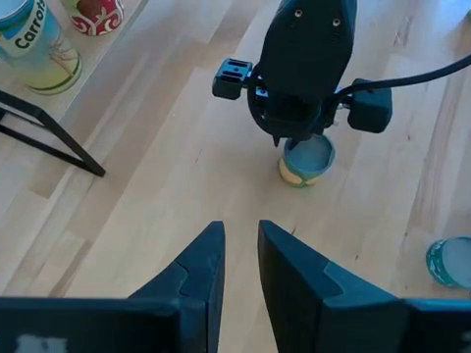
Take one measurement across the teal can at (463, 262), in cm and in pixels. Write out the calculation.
True size ≈ 6.2 cm
Endpoints: (463, 236), (463, 287)
Apparent size = 287 - 236 = 51 px
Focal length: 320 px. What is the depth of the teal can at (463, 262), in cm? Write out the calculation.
Distance = focal length · true size / apparent size = 320 · 6.2 / 51 = 38.9 cm
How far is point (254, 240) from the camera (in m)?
0.428
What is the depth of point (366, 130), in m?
0.324
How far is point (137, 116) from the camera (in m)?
0.495
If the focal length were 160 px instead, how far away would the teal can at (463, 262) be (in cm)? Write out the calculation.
Distance = focal length · true size / apparent size = 160 · 6.2 / 51 = 19.5 cm
